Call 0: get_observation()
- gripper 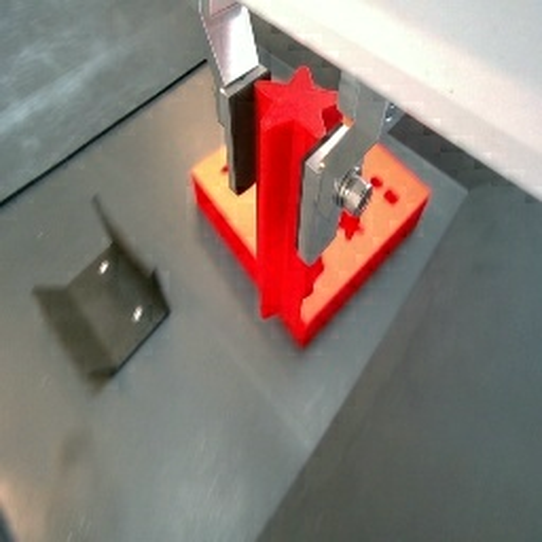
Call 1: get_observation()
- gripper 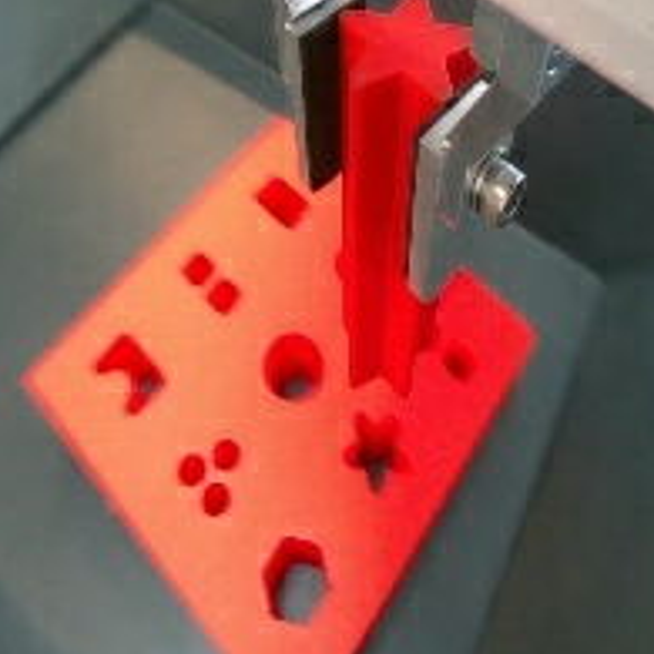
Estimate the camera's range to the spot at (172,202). Estimated at 44.8 centimeters.
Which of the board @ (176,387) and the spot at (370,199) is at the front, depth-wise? The spot at (370,199), I think.
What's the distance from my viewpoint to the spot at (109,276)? That's 42.1 centimeters.
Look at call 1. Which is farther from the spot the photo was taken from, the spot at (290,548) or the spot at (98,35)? The spot at (98,35).
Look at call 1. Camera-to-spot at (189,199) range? Looks like 44.9 centimeters.
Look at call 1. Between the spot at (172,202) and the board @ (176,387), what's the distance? Around 16.5 centimeters, point to point.
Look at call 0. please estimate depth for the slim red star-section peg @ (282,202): Depth: 14.3 centimeters.
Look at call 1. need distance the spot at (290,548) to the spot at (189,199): approx 24.7 centimeters
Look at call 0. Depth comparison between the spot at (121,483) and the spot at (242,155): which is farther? The spot at (121,483), I'd say.
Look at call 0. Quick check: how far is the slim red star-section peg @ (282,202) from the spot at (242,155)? About 2.4 centimeters, straight-line.
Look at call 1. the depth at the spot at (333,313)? That's 34.5 centimeters.
